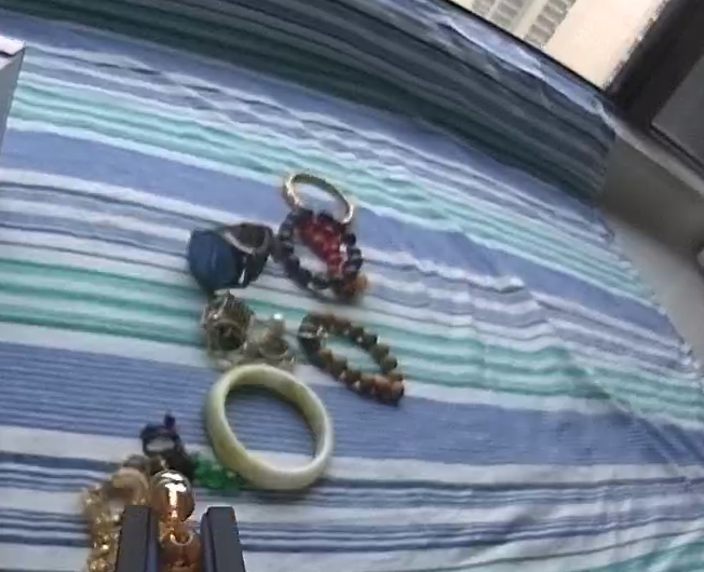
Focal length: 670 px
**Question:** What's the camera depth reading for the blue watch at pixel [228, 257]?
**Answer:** About 0.408 m

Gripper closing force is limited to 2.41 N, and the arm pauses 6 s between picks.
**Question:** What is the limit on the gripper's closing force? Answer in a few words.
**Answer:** 2.41 N

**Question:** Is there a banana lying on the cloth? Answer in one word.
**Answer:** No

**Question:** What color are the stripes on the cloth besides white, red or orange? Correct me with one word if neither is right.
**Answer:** Blue

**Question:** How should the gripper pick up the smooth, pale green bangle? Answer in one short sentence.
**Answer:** Grip its rim gently and lift it slowly so it doesn't crack or slip.

